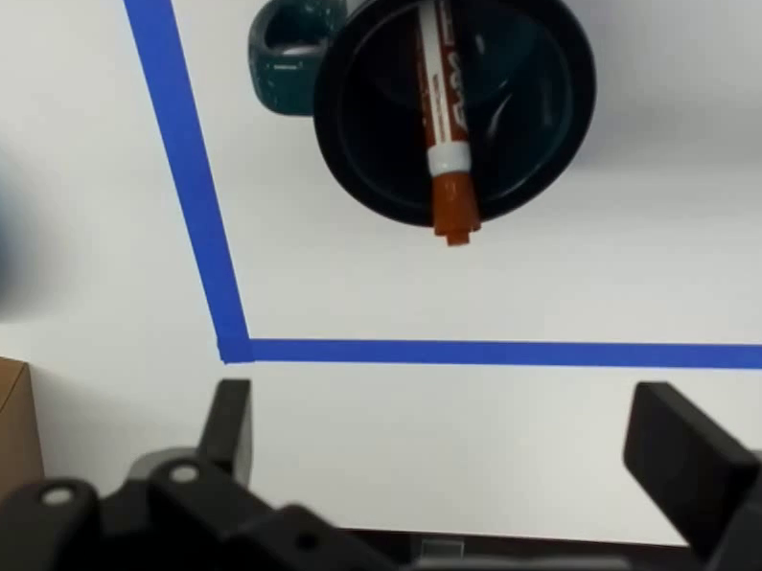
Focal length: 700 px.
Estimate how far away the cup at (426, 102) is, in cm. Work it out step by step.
Real span ≈ 12.4 cm
Opposite edges: (262, 102), (594, 102)
Span in pixels = 594 − 262 = 332 px
Distance from the camera = focal length × real span ÷ span in pixels = 700 × 12.4 ÷ 332 = 26.1 cm
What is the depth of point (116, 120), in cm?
38.5
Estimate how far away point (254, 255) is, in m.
0.44
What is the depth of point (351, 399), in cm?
53.8
